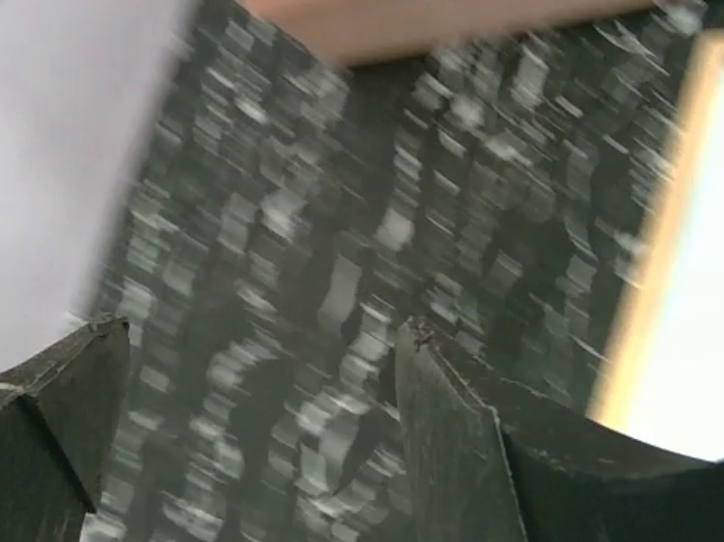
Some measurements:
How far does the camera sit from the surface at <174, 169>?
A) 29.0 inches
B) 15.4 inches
A)

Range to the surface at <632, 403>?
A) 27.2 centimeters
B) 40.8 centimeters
B)

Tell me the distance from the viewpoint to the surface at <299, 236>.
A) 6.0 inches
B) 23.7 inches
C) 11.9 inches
B)

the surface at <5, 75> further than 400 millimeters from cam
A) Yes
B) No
A)

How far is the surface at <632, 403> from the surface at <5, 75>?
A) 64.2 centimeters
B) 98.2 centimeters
A)

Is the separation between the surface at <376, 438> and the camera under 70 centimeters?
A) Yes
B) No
A)

